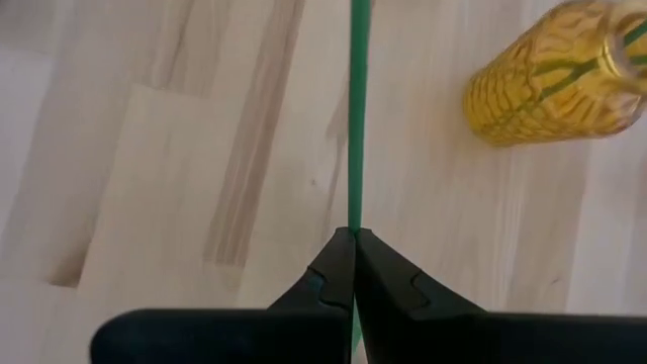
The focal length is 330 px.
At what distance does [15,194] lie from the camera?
194 mm

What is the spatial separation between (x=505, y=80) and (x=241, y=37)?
16.5 cm

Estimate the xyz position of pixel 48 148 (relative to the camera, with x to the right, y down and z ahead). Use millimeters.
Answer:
(-169, -22, 197)

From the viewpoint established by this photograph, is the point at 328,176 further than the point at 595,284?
No

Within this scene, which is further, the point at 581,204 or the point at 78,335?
the point at 581,204

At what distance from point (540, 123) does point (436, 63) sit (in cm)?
8.7

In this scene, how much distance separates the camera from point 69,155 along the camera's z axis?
0.199 meters

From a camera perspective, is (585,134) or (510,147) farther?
(510,147)

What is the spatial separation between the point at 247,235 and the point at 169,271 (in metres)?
0.053

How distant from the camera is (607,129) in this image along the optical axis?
161 mm

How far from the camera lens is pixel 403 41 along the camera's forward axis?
232 millimetres

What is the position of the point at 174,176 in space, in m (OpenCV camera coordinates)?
(-0.096, -0.005, 0.207)

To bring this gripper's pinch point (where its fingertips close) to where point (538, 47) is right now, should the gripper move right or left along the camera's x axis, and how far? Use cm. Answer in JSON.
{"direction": "right", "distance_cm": 9.4}

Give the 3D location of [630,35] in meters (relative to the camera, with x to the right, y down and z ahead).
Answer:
(0.131, -0.064, 0.140)

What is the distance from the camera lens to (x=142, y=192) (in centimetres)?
20.4

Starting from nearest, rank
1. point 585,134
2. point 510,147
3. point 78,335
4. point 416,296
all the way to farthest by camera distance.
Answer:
1. point 416,296
2. point 585,134
3. point 78,335
4. point 510,147

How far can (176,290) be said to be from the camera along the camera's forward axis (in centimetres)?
20.4

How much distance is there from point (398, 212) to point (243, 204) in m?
0.105

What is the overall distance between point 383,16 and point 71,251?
0.835 feet

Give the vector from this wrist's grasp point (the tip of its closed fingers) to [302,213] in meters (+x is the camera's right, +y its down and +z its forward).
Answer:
(-0.026, 0.001, 0.108)

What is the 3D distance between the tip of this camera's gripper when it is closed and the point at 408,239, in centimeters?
12.8

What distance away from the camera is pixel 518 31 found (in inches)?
9.63

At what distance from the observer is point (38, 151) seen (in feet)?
0.644

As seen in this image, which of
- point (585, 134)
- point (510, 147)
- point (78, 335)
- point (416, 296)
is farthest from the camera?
point (510, 147)

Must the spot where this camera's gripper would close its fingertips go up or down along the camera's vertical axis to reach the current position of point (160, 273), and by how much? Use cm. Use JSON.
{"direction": "down", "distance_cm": 3.8}

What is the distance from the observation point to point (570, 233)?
24.4 centimetres

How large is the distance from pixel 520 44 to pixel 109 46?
24.3cm
